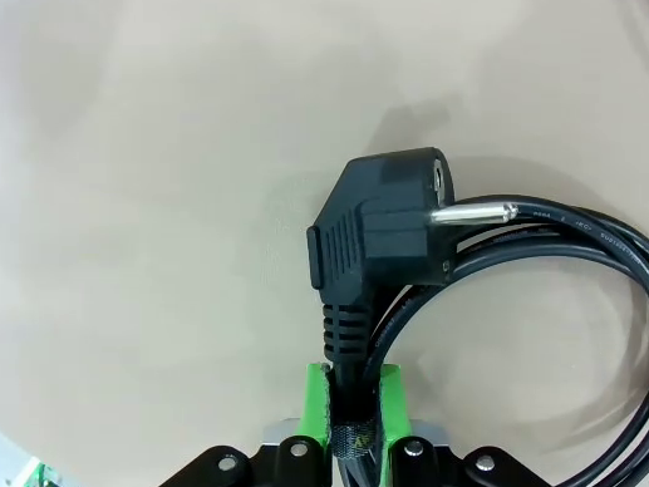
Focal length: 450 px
The real-world distance between pixel (206, 190) and pixel (565, 92) is approximately 12.8 centimetres.
Seen from the camera, pixel (596, 413) lies at a depth of 16.4 centimetres.
Measured from the camera, pixel (382, 325) is 13.6 centimetres away.
The range from the camera to pixel (382, 347) is 13.5 centimetres.
Relative to the camera, pixel (561, 114) sits at a depth of 12.8 centimetres.
Looking at pixel (265, 467) and pixel (565, 92), the one further back is pixel (565, 92).
Pixel (596, 413) and pixel (561, 114) sit about 12.8 centimetres from each other.
